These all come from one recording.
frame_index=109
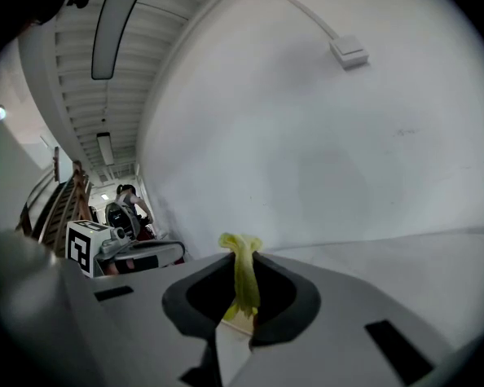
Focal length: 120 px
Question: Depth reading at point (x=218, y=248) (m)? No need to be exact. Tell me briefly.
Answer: Depth: 0.88 meters.

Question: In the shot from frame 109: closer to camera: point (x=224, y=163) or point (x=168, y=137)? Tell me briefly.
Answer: Point (x=224, y=163).

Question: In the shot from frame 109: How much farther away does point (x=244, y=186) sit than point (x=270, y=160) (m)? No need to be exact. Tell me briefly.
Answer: Looks like 0.11 meters.

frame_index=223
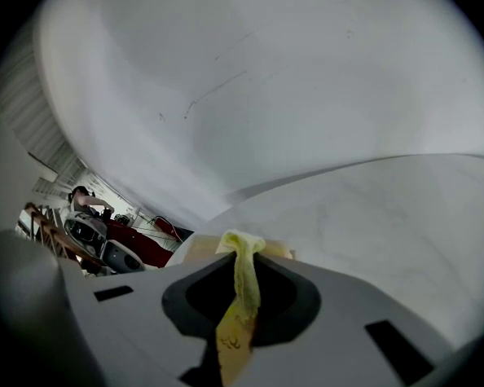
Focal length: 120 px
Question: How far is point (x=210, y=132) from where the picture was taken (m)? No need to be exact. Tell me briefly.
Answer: Close to 0.21 meters.

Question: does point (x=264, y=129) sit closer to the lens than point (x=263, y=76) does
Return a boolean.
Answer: false

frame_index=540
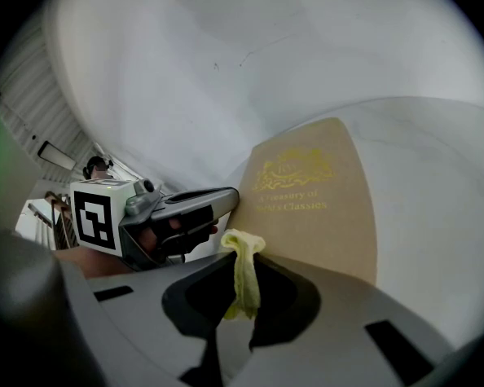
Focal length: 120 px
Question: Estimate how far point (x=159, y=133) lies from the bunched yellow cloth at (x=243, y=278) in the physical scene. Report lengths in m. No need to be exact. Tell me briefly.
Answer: They're about 0.79 meters apart.

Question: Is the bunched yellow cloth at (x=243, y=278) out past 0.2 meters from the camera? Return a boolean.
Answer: false

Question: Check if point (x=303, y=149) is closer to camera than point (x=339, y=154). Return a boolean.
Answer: false

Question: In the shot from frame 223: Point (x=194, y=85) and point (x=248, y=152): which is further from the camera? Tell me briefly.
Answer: Point (x=248, y=152) is farther.

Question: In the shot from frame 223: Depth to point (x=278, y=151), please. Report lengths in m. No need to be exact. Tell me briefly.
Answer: Approximately 0.19 meters.

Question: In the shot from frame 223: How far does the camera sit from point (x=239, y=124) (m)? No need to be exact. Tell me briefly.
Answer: Roughly 0.18 meters.

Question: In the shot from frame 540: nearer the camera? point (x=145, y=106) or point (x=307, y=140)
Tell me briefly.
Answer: The nearer one is point (x=307, y=140).

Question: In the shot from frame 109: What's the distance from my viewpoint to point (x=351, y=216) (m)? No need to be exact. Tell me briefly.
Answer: I'd say 0.31 meters.

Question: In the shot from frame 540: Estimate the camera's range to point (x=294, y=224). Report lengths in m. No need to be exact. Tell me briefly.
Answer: Close to 0.11 meters.

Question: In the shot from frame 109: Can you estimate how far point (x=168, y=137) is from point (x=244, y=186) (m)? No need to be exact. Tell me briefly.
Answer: Looks like 0.90 meters.

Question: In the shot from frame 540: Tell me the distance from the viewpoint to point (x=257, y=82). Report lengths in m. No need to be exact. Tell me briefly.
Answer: The depth is 0.23 meters.

